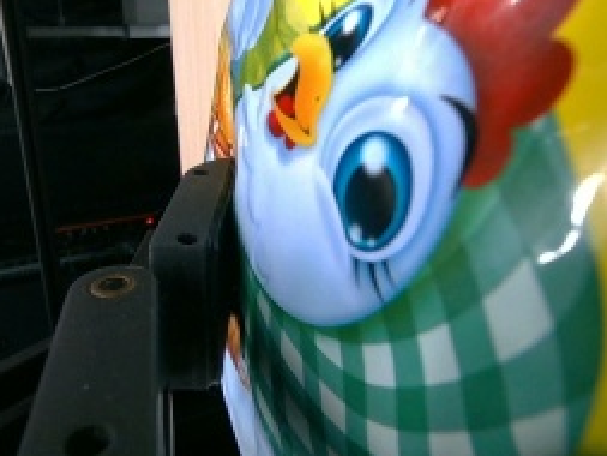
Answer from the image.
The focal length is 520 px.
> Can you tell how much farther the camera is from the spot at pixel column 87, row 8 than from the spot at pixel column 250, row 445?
Approx. 162.7cm.
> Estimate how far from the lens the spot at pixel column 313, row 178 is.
Approx. 8.0cm.
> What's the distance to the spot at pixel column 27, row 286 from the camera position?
Approx. 157.0cm.
